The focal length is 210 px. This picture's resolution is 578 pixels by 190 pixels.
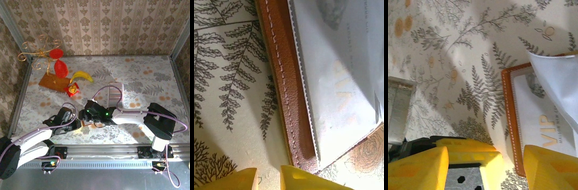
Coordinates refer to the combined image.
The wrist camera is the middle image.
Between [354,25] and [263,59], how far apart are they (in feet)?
0.176

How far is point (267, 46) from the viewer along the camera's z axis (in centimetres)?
8.7

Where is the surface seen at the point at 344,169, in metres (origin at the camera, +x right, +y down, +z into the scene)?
(0.035, 0.048, 0.136)

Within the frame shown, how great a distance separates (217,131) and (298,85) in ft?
0.132

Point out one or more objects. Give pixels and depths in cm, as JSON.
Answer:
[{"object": "holder", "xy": [287, 78], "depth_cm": 9.1}]

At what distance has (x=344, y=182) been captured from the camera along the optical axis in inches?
5.44

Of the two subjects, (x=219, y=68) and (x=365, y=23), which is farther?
(x=365, y=23)

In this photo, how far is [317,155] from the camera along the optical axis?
0.110m

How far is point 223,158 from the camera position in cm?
8.4

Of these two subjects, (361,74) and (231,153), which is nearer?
(231,153)

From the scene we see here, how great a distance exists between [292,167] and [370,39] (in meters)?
0.085

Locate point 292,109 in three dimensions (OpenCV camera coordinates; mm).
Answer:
(2, 7, 96)

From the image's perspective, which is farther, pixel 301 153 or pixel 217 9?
pixel 301 153

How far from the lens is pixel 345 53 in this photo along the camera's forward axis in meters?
0.111

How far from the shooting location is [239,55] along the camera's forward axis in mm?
84

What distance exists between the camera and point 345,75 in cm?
11.4

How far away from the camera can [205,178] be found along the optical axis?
80mm

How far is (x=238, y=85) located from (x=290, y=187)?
0.143ft
